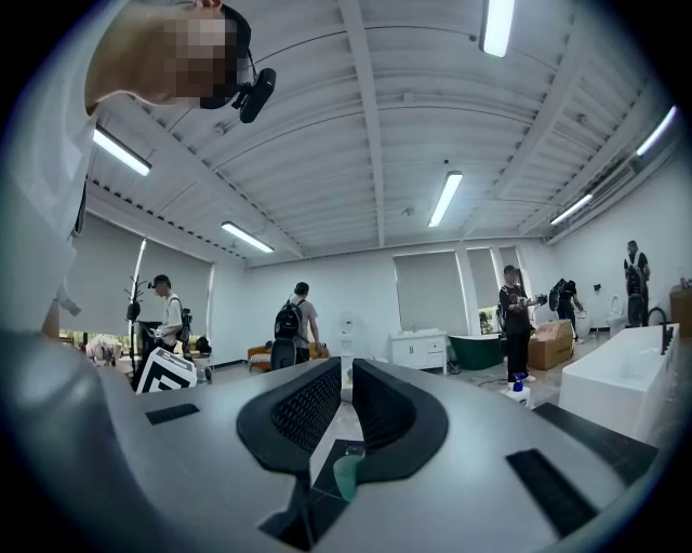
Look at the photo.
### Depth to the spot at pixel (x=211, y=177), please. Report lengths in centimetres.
145.5

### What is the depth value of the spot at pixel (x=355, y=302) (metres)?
3.536

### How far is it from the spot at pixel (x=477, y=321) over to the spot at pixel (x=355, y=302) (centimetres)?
271.9

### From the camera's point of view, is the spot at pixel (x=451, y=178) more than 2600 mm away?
No.

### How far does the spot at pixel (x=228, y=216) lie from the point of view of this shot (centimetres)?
237.1

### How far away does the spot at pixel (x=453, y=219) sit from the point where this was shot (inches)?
111.0

